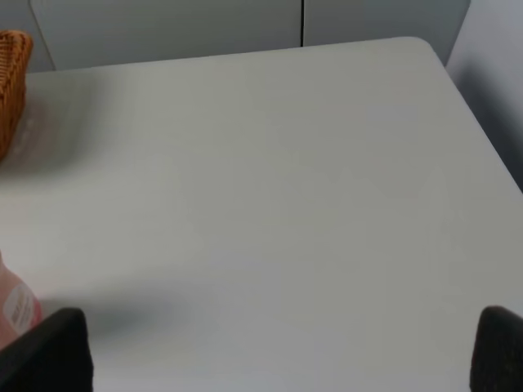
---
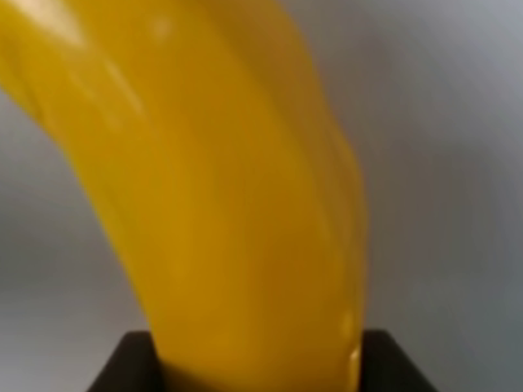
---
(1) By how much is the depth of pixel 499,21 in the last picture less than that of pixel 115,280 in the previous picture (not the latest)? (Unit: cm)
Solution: 31.8 centimetres
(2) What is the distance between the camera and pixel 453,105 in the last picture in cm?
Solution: 12.3 centimetres
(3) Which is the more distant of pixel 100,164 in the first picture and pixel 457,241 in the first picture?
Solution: pixel 100,164 in the first picture
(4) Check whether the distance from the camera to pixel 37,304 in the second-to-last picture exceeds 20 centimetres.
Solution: yes
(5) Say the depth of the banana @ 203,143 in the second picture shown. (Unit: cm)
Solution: 8.4 centimetres
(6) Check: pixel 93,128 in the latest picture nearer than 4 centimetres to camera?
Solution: no
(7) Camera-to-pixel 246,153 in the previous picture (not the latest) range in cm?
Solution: 53.1 centimetres
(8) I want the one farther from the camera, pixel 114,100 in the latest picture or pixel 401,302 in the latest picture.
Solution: pixel 401,302 in the latest picture
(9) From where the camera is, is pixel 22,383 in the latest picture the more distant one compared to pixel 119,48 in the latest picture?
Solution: yes
